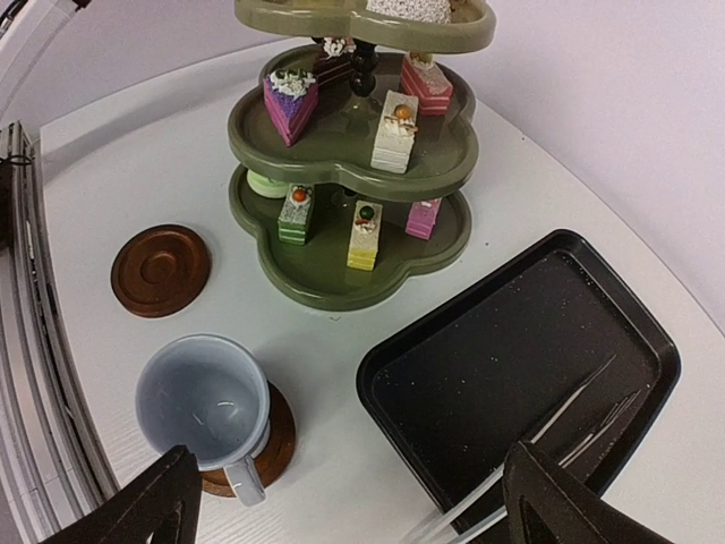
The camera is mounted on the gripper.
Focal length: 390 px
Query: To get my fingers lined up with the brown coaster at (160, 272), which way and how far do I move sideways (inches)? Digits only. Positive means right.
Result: -7.7
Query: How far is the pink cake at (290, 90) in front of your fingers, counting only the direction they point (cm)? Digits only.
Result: 26.5
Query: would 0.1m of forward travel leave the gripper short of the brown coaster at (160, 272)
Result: Yes.
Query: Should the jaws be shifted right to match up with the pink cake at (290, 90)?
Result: No.
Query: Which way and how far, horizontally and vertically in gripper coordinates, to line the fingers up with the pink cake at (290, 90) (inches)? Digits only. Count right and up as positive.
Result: -1.9, 3.6
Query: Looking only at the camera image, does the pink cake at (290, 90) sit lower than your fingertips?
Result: No.
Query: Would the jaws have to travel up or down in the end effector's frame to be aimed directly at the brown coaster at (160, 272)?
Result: down
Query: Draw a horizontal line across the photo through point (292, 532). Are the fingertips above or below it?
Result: Above.
